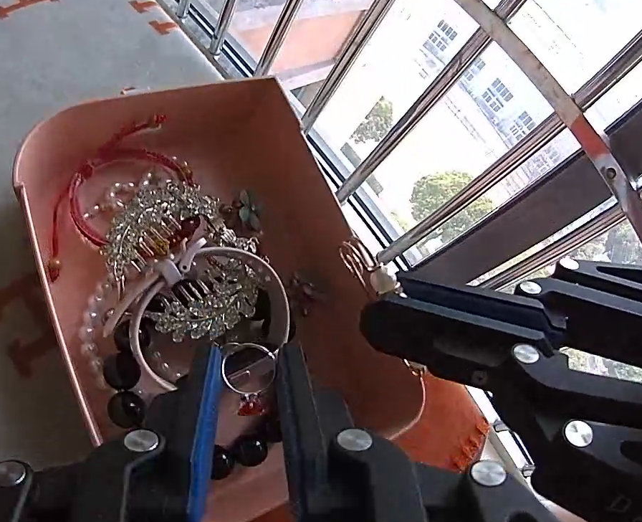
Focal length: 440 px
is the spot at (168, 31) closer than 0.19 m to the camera Nope
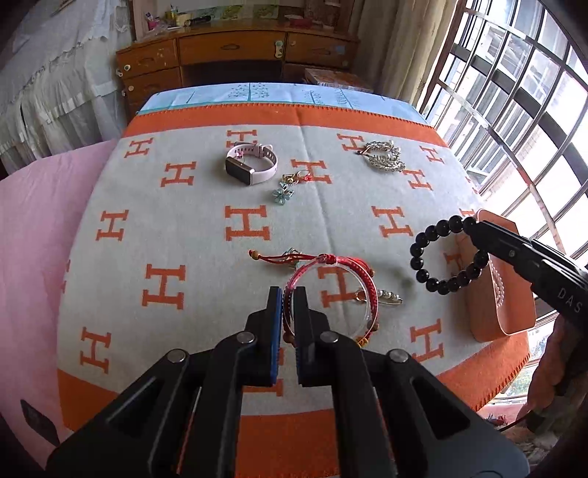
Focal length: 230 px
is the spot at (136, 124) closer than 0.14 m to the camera Nope
